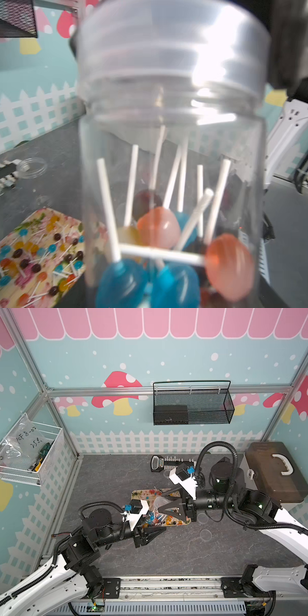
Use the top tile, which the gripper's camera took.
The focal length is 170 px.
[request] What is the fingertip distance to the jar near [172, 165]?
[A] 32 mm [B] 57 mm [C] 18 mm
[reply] [B] 57 mm
